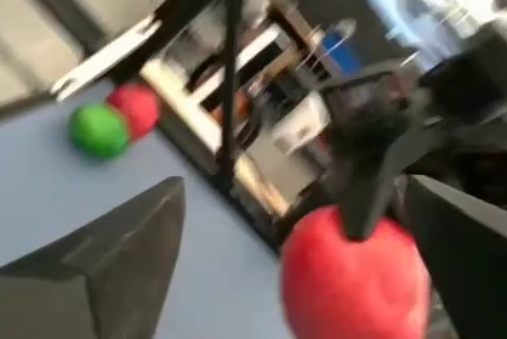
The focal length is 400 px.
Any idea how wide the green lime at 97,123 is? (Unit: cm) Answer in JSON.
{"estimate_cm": 5.5}
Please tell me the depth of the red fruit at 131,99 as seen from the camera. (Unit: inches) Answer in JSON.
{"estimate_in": 18.1}
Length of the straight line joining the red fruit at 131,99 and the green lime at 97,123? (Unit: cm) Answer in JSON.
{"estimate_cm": 7.3}
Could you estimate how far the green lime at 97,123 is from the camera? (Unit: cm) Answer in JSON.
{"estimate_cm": 39.5}
